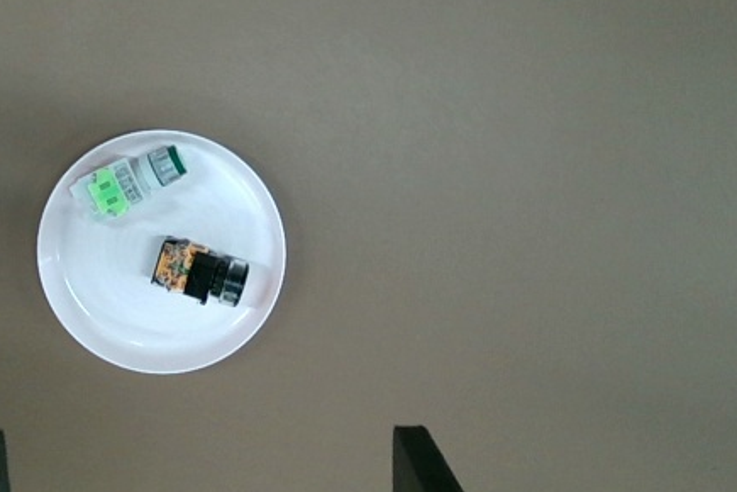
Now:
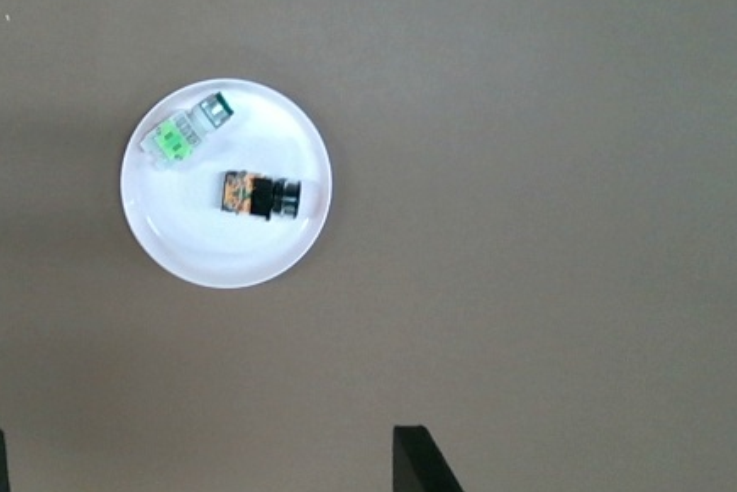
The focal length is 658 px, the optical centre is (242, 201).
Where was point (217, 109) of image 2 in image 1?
[167, 164]
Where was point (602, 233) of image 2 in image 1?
[571, 379]
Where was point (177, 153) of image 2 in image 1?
[110, 207]
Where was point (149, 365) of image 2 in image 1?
[35, 444]
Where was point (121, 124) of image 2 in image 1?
[52, 160]
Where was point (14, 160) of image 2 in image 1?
out of view
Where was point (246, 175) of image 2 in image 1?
[187, 246]
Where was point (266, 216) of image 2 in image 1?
[202, 298]
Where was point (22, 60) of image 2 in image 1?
out of view
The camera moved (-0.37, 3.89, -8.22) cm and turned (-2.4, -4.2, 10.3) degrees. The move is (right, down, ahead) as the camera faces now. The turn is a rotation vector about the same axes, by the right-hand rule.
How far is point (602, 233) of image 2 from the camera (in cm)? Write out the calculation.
Match in image 1: (571, 379)
Lens distortion: small
Corrected for the turn = (571, 379) rotated by (2.4, 4.2, -10.3) degrees = (656, 289)
Shift in y = 289 - 233 = 56 px
Pixels from centre = 289 - 201 = 88 px
Depth = (focal length × move down - pixels from centre × move ahead) / shift = (658 × 3.89 - 88 × (-8.22)) / 56 = (2559.62 - (-723.36)) / 56 = 3282.98 / 56 = 58.6 cm
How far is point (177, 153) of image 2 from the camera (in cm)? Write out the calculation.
Match in image 1: (110, 207)
Lens distortion: small
Corrected for the turn = (110, 207) rotated by (2.4, 4.2, -10.3) degrees = (160, 199)
Shift in y = 199 - 153 = 46 px
Pixels from centre = 199 - 201 = -2 px
Depth = (focal length × move down - pixels from centre × move ahead) / shift = (658 × 3.89 - (-2) × (-8.22)) / 46 = (2559.62 - 16.44) / 46 = 2543.18 / 46 = 55.3 cm
